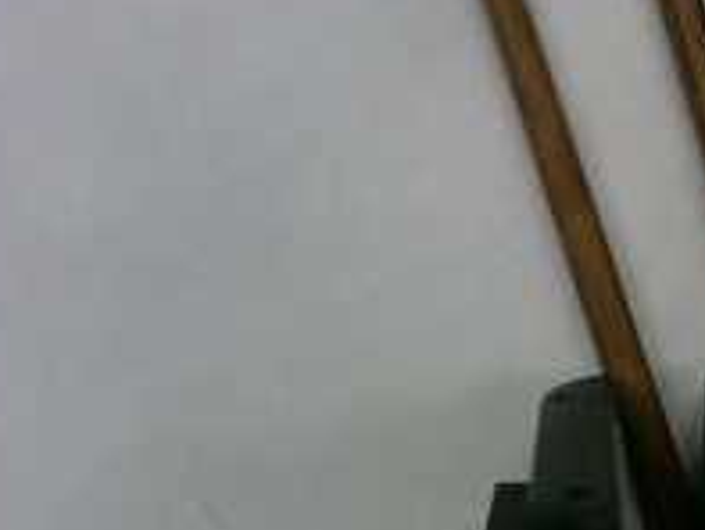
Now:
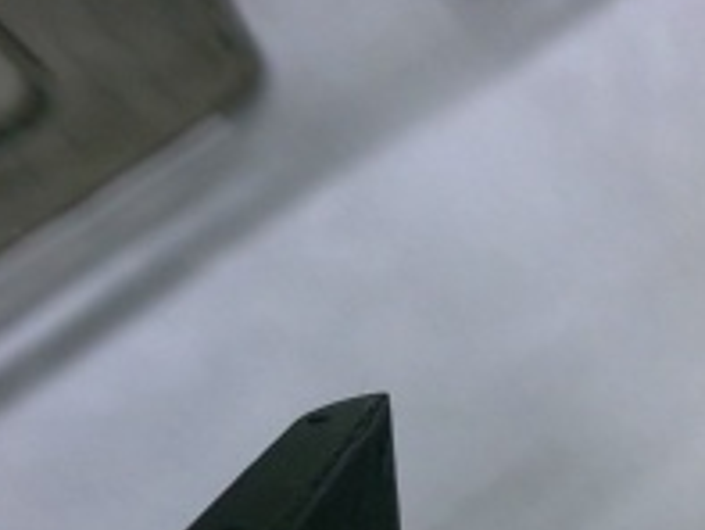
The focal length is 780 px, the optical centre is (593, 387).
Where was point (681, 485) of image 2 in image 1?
[518, 335]
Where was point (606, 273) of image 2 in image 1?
[370, 25]
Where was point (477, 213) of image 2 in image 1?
out of view
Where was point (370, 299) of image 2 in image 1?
[19, 110]
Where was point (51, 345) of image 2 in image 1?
out of view
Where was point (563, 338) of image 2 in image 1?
[316, 135]
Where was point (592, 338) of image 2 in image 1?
[359, 129]
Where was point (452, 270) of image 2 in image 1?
[135, 50]
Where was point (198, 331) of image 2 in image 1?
out of view
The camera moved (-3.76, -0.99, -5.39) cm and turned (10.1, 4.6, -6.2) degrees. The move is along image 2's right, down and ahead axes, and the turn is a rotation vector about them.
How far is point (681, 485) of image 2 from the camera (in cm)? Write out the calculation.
Same point in image 1: (518, 335)
Lens distortion: small
With the camera's turn undone = (518, 335) rotated by (-10.1, -4.6, 6.2) degrees = (452, 462)
Parallax in x = 452 − 681 = -229 px
Pixels from centre = 452 − 593 = -141 px
Depth = (focal length × move right − pixels from centre × move ahead) / parallax = (780 × (-3.76) − (-141) × (-5.39)) / (-229) = (-2932.8 − 759.99) / (-229) = -3692.79 / (-229) = 16.1 cm
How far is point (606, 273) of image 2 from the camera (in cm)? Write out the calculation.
Same point in image 1: (370, 25)
Lens distortion: small
With the camera's turn undone = (370, 25) rotated by (-10.1, -4.6, 6.2) degrees = (350, 151)
Parallax in x = 350 − 606 = -256 px
Pixels from centre = 350 − 593 = -243 px
Depth = (focal length × move right − pixels from centre × move ahead) / parallax = (780 × (-3.76) − (-243) × (-5.39)) / (-256) = (-2932.8 − 1309.77) / (-256) = -4242.57 / (-256) = 16.6 cm
